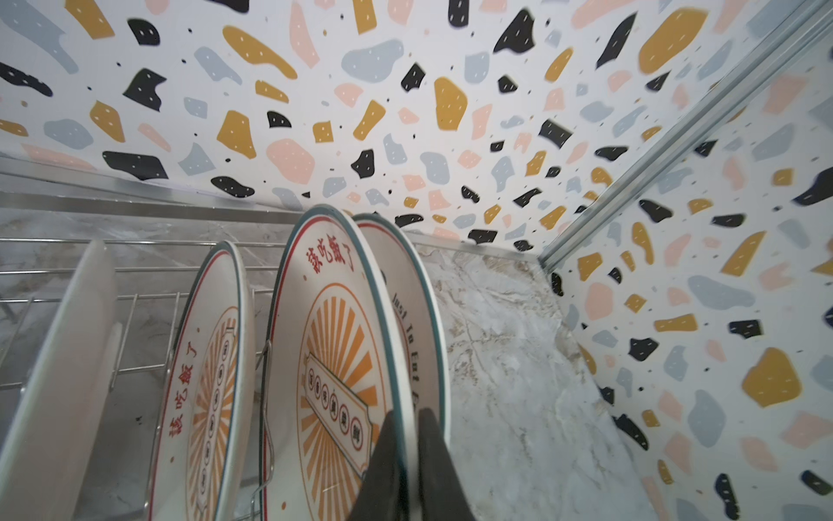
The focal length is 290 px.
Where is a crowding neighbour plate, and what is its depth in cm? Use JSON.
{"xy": [409, 288], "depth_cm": 15.0}
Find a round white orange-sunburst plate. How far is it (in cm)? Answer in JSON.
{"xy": [209, 391], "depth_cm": 18.3}
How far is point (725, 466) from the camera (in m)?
0.36
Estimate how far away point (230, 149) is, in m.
0.35
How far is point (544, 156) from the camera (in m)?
0.43
